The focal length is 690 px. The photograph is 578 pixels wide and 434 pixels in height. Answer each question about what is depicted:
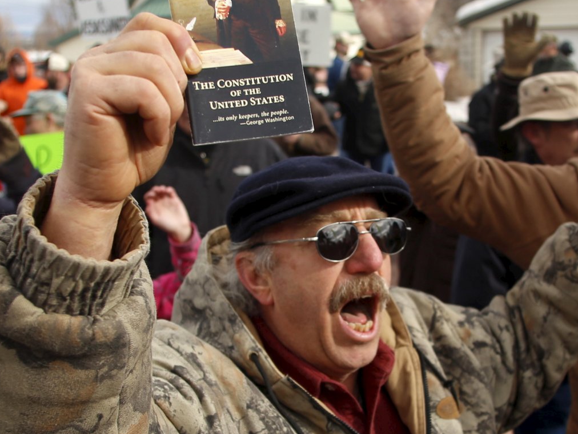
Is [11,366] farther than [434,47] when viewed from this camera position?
No

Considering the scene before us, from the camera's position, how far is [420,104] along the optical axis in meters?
2.26

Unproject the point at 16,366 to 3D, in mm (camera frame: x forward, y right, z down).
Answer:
(907, -352, 196)

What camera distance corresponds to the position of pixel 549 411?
3.48 metres

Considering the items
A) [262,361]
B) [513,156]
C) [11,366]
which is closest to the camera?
[11,366]

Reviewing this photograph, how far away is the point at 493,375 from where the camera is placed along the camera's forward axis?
5.82 ft

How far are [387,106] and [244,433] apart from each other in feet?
4.44

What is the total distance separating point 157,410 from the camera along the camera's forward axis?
1128 mm

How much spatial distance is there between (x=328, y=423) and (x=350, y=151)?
299 inches

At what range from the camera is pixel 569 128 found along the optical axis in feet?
12.3

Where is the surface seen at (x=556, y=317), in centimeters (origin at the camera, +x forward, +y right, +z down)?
(175, 70, 26)

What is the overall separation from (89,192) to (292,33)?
0.46 meters

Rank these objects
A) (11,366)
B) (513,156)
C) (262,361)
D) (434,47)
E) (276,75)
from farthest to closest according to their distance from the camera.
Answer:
(434,47)
(513,156)
(262,361)
(276,75)
(11,366)

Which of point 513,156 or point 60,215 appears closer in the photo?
point 60,215

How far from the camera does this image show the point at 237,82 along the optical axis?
1.16m

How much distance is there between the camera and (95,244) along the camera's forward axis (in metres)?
0.94

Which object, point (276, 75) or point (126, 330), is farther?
point (276, 75)

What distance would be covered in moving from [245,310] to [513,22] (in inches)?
168

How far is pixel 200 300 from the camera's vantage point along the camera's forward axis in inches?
61.7

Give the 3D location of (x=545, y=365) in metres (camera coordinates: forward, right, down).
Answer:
(1.79, 0.69, 0.40)

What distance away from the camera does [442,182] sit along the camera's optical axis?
7.53 ft

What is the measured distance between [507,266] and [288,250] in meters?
2.19

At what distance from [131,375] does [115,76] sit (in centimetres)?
40
